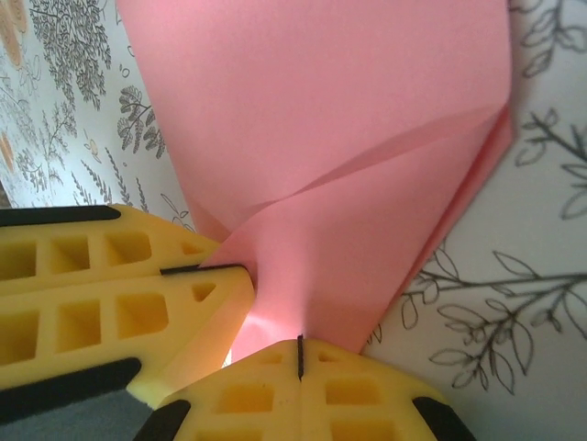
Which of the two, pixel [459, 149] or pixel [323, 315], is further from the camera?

pixel [323, 315]

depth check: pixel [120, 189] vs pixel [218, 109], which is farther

pixel [120, 189]

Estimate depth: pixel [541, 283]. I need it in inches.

2.0

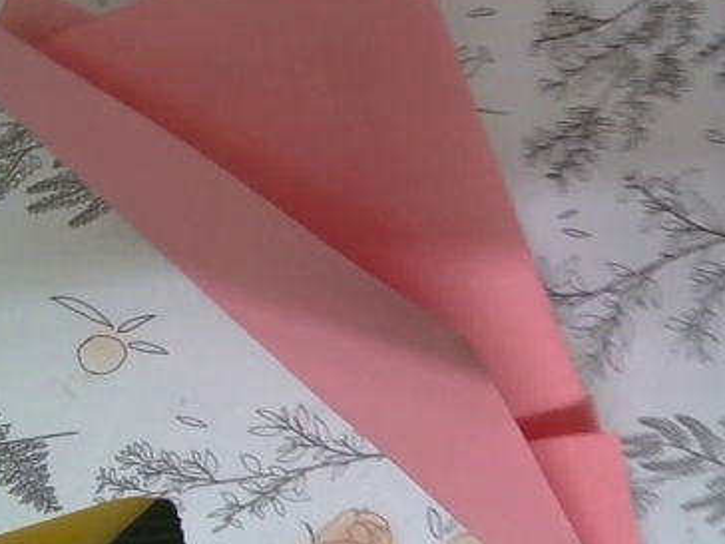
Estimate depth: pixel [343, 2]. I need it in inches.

5.6

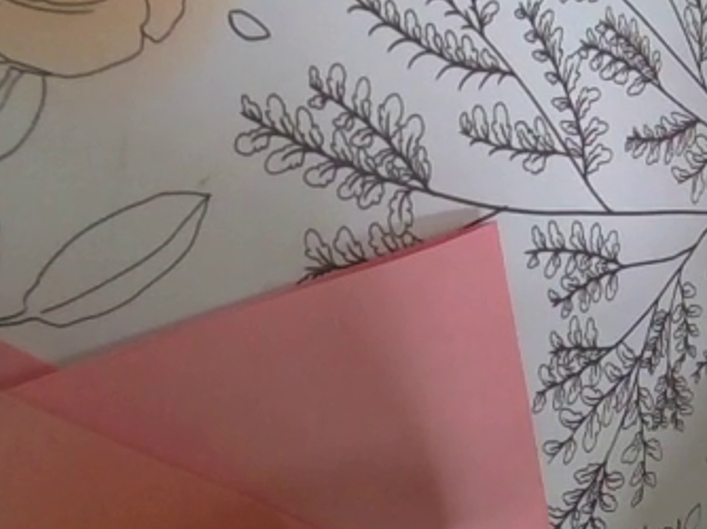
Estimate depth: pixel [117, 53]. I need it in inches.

3.2

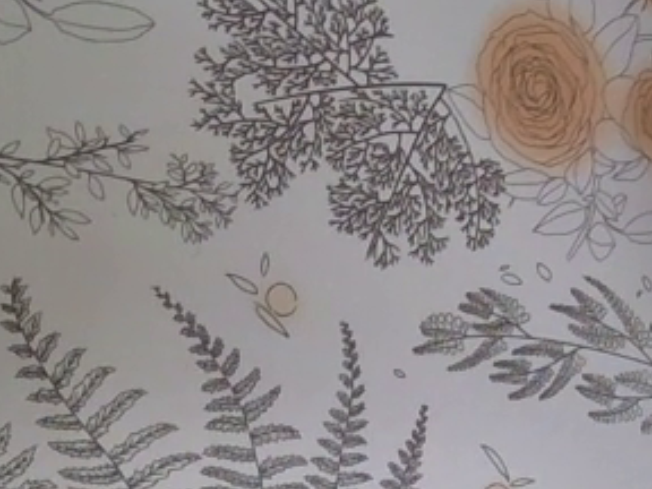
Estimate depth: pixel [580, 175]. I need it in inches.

9.2

